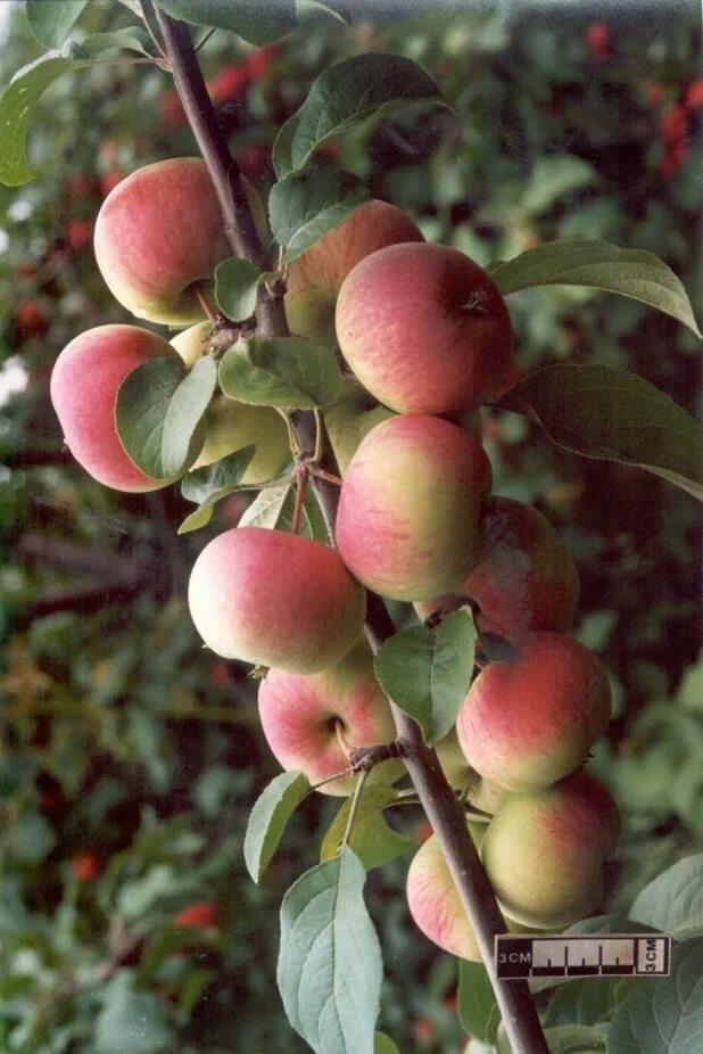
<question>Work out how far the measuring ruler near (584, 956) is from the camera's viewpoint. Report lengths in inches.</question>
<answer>Close to 20.0 in.</answer>
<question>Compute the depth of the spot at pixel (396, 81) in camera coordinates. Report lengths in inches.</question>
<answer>Its depth is about 18.6 in.</answer>
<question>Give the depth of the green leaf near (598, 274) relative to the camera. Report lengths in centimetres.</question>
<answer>Roughly 50.9 cm from the viewpoint.</answer>
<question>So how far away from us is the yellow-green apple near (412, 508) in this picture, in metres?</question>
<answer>Somewhere near 0.460 m.</answer>
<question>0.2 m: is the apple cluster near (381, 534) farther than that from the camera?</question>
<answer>yes</answer>
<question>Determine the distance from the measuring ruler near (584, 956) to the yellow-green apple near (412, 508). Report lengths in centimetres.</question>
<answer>Approximately 15.5 cm.</answer>
